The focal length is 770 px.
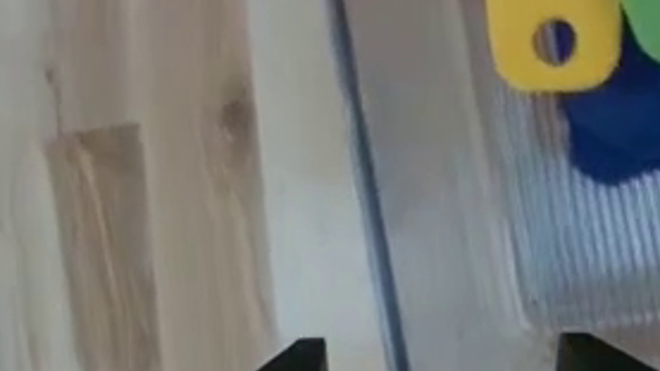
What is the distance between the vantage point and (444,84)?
24.5 centimetres

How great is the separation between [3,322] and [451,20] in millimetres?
193

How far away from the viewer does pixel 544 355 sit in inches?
8.88

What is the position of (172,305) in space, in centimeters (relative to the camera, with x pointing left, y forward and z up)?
(5.4, 26.6, -4.2)

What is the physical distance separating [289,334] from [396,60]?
95 mm

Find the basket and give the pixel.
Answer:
(396, 315)

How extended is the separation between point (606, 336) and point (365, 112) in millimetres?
102

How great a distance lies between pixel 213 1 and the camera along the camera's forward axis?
0.274m

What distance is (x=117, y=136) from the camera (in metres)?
0.280

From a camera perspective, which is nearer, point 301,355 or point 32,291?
point 301,355

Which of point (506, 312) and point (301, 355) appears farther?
point (506, 312)

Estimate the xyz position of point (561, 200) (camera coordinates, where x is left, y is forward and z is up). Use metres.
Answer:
(-0.070, 0.229, -0.005)

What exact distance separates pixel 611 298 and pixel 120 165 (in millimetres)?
171

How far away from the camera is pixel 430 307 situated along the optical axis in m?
0.238

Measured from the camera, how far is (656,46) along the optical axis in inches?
6.53

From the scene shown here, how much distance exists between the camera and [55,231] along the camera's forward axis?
28.3cm

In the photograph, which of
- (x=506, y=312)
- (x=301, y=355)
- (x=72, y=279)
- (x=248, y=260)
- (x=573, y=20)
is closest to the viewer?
(x=301, y=355)

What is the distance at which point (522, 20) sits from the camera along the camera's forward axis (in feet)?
0.586
